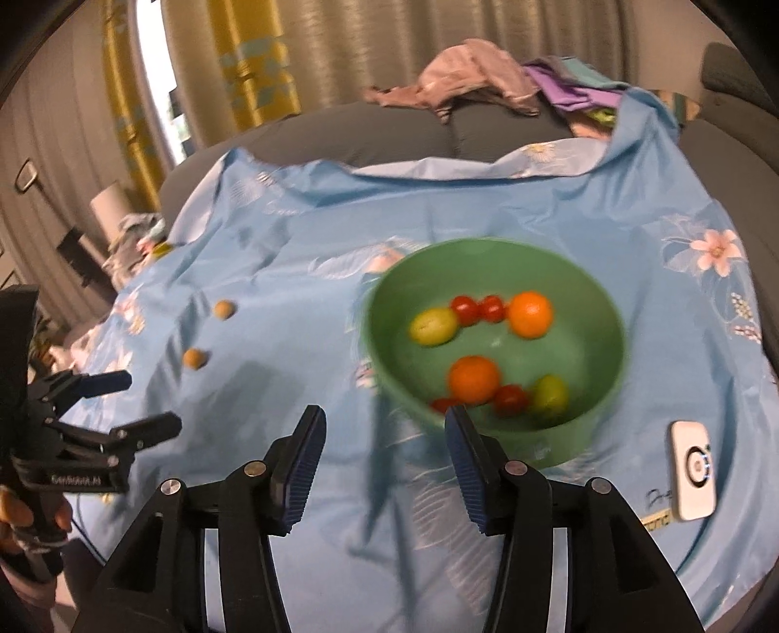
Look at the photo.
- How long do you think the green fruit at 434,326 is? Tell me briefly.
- Around 1.9 inches long.
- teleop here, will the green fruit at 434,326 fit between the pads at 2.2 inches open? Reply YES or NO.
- YES
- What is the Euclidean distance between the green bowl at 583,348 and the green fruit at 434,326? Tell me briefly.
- Around 5.5 inches, point to point.
